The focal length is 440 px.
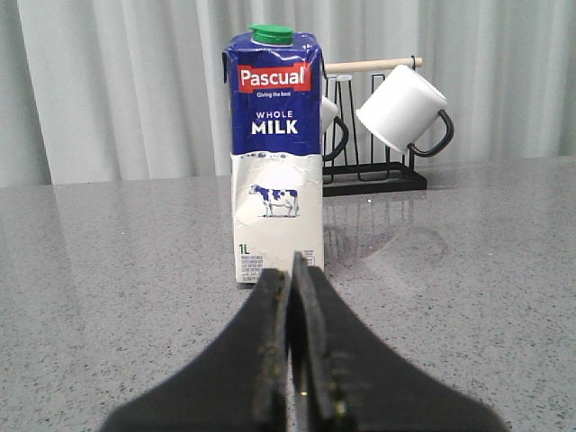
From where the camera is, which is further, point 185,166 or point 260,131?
point 185,166

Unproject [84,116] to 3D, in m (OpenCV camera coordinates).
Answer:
(-0.351, -0.136, 0.763)

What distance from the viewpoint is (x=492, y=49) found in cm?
74.9

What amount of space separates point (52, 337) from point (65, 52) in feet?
1.86

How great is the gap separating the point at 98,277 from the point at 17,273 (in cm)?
9.1

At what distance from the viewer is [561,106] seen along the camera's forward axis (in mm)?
778

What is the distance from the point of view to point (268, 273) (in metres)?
0.11

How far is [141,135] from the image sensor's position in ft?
2.55

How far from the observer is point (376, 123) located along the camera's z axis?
0.58 m

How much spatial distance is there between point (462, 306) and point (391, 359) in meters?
0.28

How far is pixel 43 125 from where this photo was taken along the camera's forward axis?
76.4cm

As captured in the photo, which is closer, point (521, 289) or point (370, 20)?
point (521, 289)

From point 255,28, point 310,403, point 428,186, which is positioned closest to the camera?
point 310,403

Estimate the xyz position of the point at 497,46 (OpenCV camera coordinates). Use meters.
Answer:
(0.354, -0.254, 0.756)

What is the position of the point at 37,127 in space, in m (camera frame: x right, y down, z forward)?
(-0.439, -0.120, 0.777)

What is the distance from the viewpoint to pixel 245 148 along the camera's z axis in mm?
337

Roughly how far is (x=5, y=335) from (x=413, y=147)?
48.8 cm

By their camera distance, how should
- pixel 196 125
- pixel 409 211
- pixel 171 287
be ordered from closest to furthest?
pixel 171 287, pixel 409 211, pixel 196 125

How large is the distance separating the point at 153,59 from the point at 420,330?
0.62 m

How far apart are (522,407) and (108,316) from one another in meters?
0.28

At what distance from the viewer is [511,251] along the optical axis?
41.1cm

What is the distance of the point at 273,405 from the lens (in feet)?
0.20

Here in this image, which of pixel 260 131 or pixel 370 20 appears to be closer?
pixel 260 131
